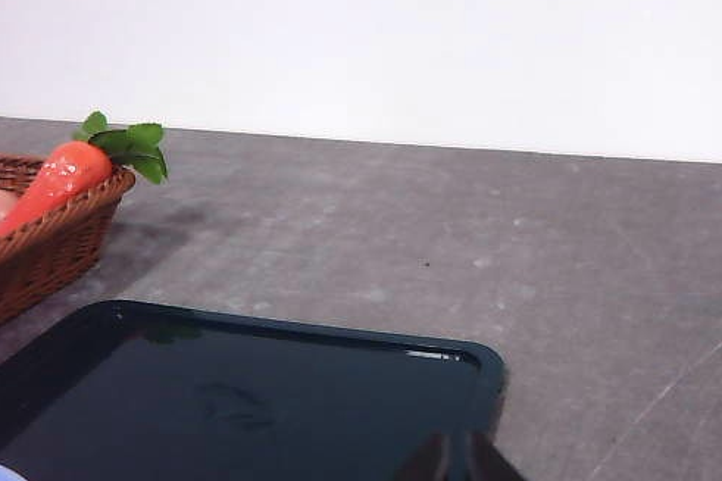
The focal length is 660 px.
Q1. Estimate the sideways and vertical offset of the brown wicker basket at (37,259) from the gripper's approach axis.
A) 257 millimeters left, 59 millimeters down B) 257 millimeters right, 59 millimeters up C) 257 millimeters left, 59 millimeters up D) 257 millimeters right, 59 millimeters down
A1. A)

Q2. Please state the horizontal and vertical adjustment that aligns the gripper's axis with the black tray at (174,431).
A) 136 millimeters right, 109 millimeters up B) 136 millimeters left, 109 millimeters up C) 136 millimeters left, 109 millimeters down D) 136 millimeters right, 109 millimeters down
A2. C)

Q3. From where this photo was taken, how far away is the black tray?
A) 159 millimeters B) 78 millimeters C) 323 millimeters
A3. C)

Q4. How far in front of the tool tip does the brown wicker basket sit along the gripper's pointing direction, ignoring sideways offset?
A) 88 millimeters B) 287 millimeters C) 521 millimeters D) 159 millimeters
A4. B)

